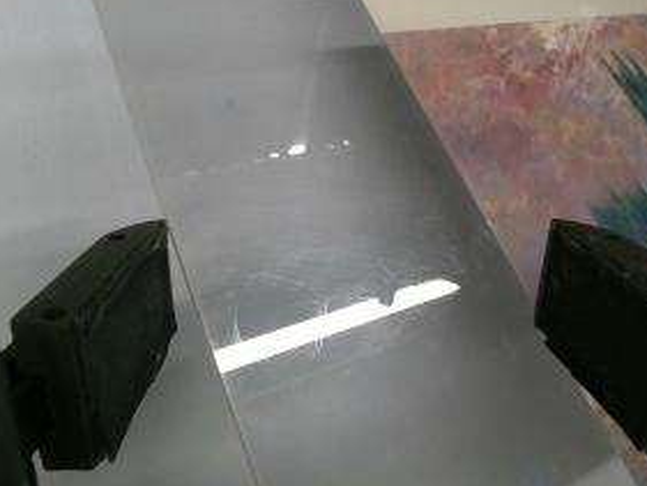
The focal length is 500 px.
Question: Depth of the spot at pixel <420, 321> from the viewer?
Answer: The camera is 12.3 cm from the spot at pixel <420, 321>.

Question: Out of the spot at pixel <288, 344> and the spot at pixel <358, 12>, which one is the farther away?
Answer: The spot at pixel <358, 12>, it's more distant.

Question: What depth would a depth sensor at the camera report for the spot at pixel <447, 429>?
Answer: I'd say 11.0 cm.

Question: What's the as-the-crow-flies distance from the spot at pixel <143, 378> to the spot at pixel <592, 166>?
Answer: Close to 12.2 cm.

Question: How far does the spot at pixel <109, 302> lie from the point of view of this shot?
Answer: About 6.6 cm from the camera.

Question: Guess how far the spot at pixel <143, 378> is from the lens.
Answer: Around 8.1 cm.

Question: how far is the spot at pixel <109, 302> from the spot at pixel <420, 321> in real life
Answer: Around 7.8 cm.

